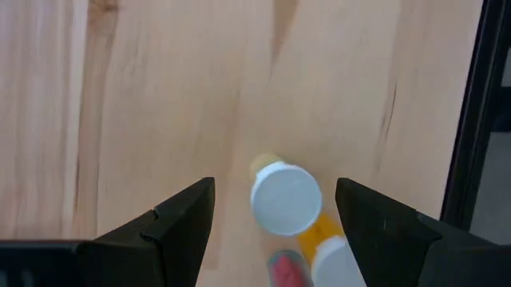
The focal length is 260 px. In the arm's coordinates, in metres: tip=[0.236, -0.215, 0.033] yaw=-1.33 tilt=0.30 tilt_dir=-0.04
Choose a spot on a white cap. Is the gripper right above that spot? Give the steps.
White cap: at (286, 203)
Going straight down, the gripper lands at: (281, 190)
Error right in the image ~ 0.000 m
Error up in the image ~ -0.002 m
Image right, in the arm's axes = (cos(yaw), sin(yaw)) = (cos(-1.33), sin(-1.33)) = (0.238, -0.971)
Image up, in the arm's axes = (-sin(yaw), cos(yaw)) = (0.971, 0.238)
Move = error right * image right + error up * image up = 0.000 * (0.238, -0.971) + (-0.002) * (0.971, 0.238) = (-0.002, 0.000) m
New position = tip + move = (0.236, -0.215) + (-0.002, 0.000) = (0.234, -0.215) m
Length of the move = sqrt((-0.002)**2 + 0.000**2) = 0.002 m
Lined up (within 0.02 m)? 0.002 < 0.02, so yes
